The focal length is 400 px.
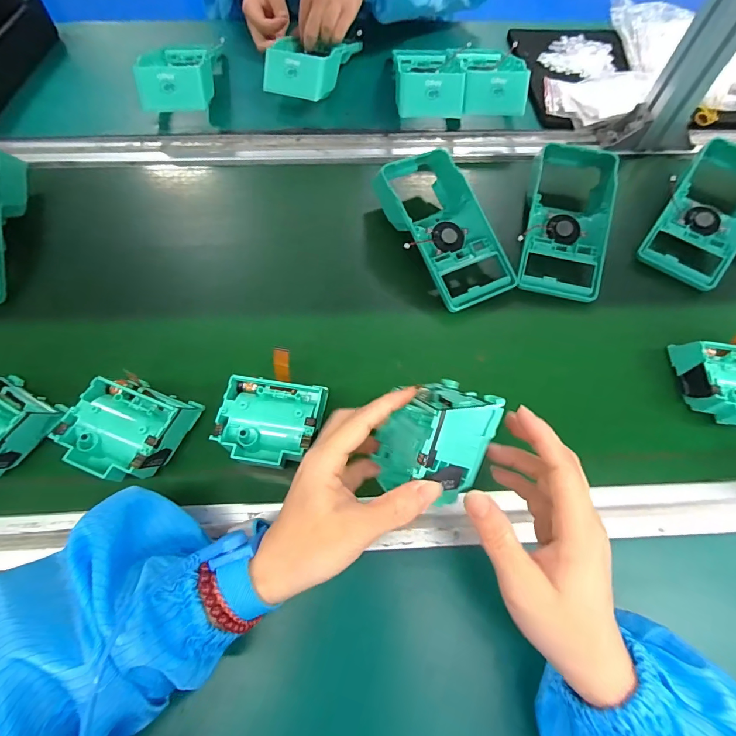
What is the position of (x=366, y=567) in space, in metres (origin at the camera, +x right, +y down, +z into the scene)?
(-0.002, 0.232, 0.462)

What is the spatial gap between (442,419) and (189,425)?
0.218 m

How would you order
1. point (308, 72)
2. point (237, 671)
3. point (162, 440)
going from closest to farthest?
point (162, 440) < point (237, 671) < point (308, 72)

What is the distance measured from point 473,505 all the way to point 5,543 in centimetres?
34.3

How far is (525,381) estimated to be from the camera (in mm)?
373

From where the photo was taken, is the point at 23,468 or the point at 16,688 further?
the point at 23,468

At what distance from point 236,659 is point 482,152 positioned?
634 mm

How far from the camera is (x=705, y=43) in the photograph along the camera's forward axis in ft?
1.358

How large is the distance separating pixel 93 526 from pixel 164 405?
0.121m

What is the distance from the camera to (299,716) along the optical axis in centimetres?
40.0

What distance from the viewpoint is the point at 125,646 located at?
0.616 feet

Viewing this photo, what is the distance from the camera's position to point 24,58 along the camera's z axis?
55.4 cm

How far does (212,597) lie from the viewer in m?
0.215

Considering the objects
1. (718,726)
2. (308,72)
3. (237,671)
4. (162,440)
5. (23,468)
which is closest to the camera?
(718,726)

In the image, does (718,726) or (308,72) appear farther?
(308,72)

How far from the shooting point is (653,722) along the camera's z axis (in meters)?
0.184

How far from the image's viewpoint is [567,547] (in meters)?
0.197

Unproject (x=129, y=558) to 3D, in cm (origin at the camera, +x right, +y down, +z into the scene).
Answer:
(-13.4, 10.7, 22.3)

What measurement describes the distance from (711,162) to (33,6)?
92.0cm

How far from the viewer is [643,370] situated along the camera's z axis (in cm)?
37.2

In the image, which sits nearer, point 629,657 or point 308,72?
point 629,657

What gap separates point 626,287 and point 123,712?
1.757 feet

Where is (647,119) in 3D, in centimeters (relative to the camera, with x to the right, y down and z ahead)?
(33.9, -30.2, 48.3)
